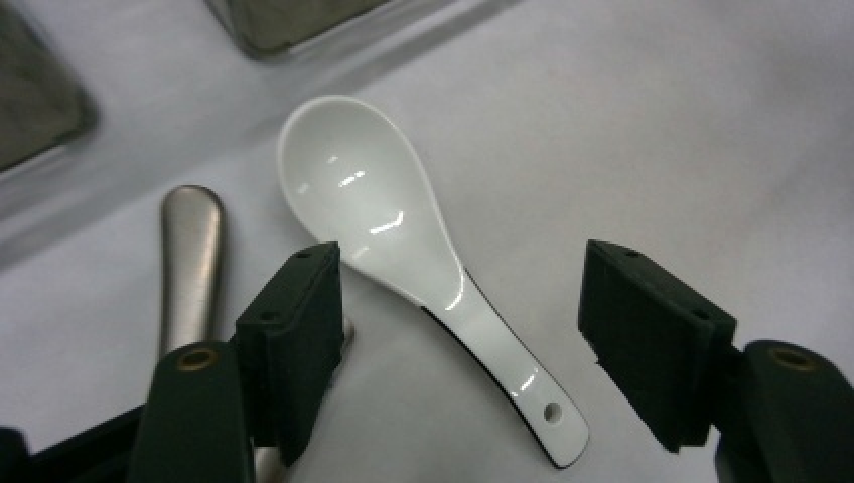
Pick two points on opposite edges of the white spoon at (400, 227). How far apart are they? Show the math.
Actual size ≈ 11.2 cm
Endpoints: (290, 116), (554, 381)
Apparent size = √((554 − 290)² + (381 − 116)²) = 374 px
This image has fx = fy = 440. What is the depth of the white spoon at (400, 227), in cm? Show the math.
Depth = focal length × actual size ÷ apparent size = 440 × 11.2 ÷ 374 = 13.2 cm
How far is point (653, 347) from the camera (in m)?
0.077
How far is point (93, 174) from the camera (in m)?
0.129
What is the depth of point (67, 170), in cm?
12.8
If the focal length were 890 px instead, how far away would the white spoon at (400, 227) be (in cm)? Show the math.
Depth = focal length × actual size ÷ apparent size = 890 × 11.2 ÷ 374 = 26.7 cm
